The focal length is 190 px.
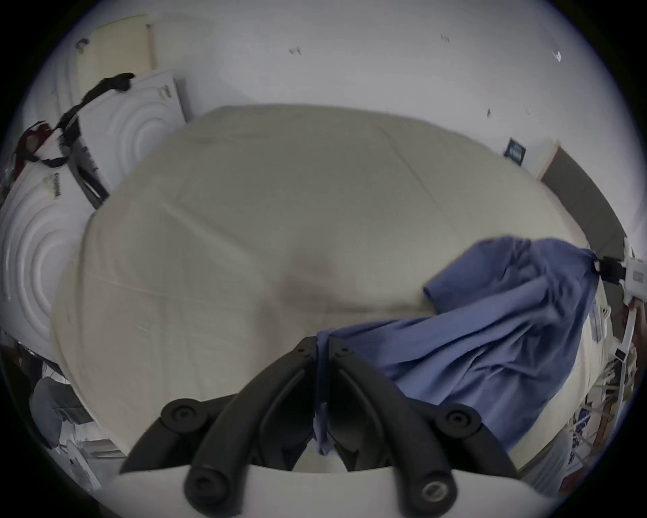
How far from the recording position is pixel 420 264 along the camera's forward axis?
0.21 metres

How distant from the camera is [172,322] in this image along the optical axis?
16.4 centimetres

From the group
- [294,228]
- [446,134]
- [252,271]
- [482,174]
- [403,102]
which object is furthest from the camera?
[403,102]

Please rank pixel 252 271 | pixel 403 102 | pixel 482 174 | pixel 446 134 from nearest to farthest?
1. pixel 252 271
2. pixel 482 174
3. pixel 446 134
4. pixel 403 102

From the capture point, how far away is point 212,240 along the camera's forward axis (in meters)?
0.22

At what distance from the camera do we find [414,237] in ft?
0.77

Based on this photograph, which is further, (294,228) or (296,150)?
(296,150)

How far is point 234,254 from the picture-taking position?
211 mm

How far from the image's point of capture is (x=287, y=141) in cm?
37.1

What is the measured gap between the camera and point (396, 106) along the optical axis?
0.65 metres

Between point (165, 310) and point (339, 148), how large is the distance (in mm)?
411

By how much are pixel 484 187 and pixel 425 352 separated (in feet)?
1.48

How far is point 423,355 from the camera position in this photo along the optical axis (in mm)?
155

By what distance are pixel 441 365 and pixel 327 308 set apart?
13.5cm

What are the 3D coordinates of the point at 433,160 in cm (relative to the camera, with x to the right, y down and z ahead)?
(26.9, -24.5, 37.8)

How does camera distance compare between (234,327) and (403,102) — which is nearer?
(234,327)

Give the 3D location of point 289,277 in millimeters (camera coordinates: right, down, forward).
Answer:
(-37, 18, 199)

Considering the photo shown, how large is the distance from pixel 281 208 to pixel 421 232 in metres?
0.20

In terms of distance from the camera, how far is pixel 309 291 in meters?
0.19

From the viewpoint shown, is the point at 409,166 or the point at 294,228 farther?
the point at 409,166

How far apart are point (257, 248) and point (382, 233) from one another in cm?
15.5

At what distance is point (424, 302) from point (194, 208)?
1.131 ft

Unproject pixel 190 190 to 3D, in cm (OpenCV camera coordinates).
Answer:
(-24.1, -12.5, 27.6)
